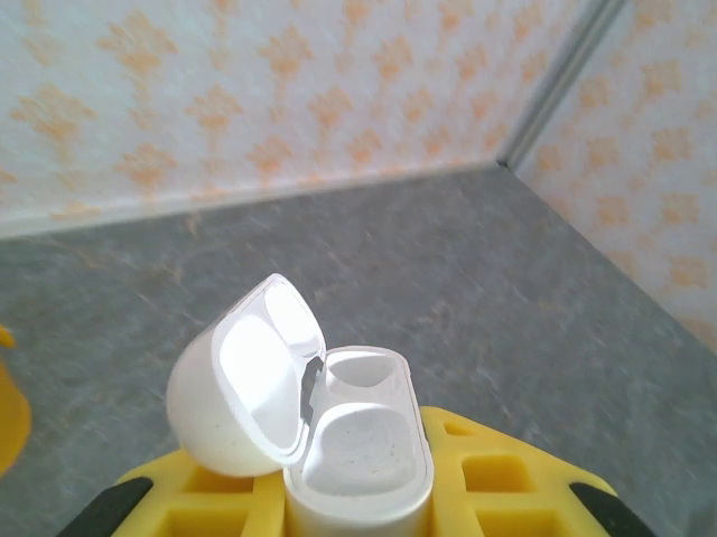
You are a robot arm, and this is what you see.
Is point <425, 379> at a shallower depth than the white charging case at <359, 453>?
No
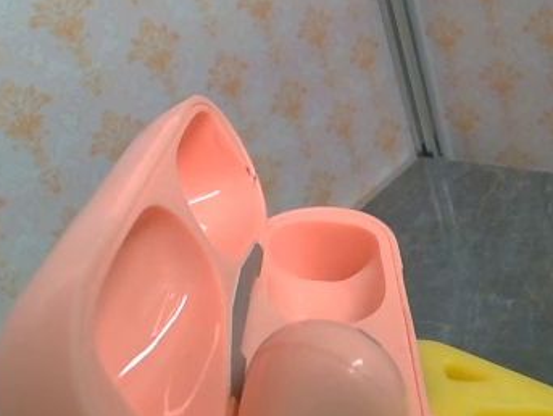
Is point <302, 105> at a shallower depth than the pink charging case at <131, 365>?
No
